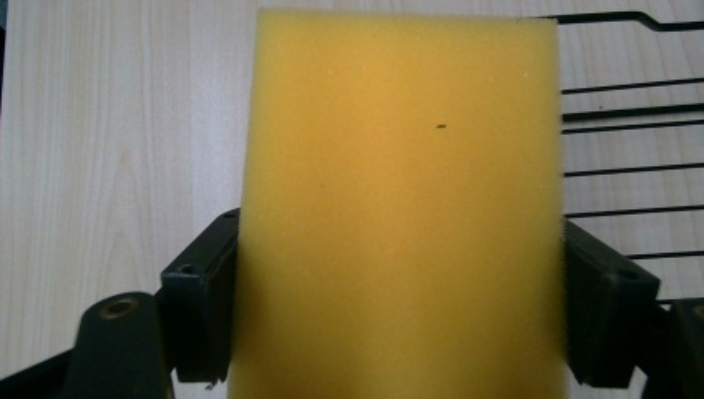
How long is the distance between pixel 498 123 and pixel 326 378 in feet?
0.178

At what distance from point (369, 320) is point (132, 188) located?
17.5 centimetres

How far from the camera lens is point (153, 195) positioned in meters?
0.189

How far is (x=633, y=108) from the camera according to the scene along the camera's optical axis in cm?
18.4

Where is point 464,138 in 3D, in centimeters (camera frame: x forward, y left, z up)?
(6.5, -2.0, 1.1)

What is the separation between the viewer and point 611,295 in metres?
0.062

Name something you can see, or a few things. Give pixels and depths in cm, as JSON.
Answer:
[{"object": "low slatted tray", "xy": [623, 142], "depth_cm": 18.2}, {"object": "sponge", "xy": [399, 206], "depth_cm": 6.4}]

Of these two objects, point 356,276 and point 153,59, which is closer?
point 356,276

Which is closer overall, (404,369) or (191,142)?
(404,369)

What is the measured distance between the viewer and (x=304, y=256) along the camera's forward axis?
6.4 cm

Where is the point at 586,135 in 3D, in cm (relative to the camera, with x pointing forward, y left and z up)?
(18.3, -12.0, 3.3)

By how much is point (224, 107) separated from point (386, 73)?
0.151 metres

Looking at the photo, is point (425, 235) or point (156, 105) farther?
point (156, 105)

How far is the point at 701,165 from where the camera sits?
179 millimetres

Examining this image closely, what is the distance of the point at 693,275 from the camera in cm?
17.0

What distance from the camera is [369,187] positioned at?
0.211ft

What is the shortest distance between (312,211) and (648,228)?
0.187m

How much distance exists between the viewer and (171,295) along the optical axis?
0.062 metres
